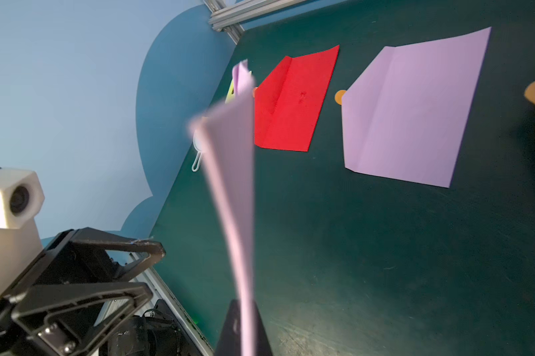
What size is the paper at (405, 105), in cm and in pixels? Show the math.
True size ≈ 21.7 cm
Endpoints: (387, 177), (422, 42)
Size in the image = √((422 − 387)² + (177 − 42)²) = 139 px
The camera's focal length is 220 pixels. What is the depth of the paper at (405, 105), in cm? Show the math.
Depth = focal length × true size / size in the image = 220 × 21.7 / 139 = 34.3 cm
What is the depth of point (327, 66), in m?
0.46
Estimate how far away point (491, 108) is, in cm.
28.3
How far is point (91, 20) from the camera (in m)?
0.49
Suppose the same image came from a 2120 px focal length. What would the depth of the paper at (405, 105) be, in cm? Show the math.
Depth = focal length × true size / size in the image = 2120 × 21.7 / 139 = 331.0 cm
